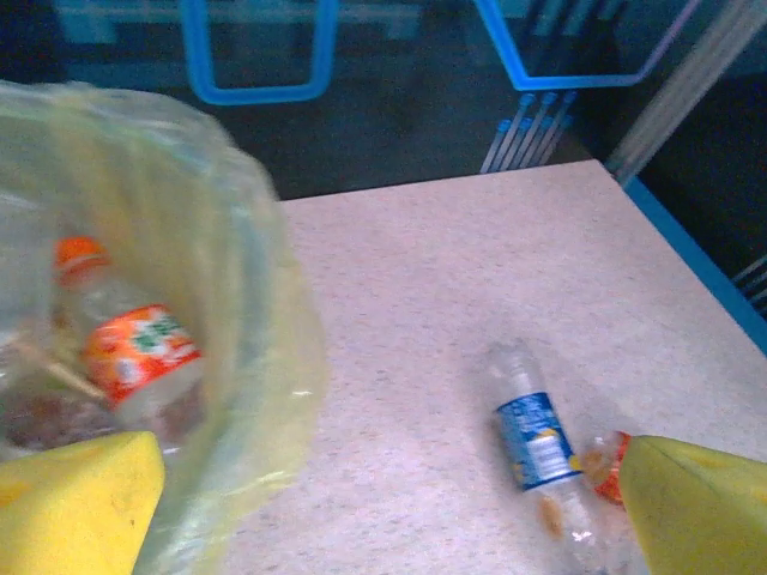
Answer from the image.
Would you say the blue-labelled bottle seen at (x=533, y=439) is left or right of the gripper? Right.
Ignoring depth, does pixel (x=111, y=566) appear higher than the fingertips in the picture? No.
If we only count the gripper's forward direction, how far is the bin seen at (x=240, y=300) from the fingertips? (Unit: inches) 3.6 inches.
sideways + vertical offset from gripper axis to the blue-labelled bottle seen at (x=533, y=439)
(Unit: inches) Right 5.1 inches, down 9.3 inches.
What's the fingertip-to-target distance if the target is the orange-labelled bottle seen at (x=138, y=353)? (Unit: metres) 0.203 metres.
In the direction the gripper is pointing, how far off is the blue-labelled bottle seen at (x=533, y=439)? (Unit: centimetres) 24.3 centimetres.
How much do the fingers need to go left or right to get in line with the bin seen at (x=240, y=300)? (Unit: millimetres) Left 59 millimetres.
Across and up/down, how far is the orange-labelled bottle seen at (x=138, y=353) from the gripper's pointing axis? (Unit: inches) Left 5.3 inches, down 2.8 inches.
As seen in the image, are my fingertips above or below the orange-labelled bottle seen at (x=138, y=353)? Below.
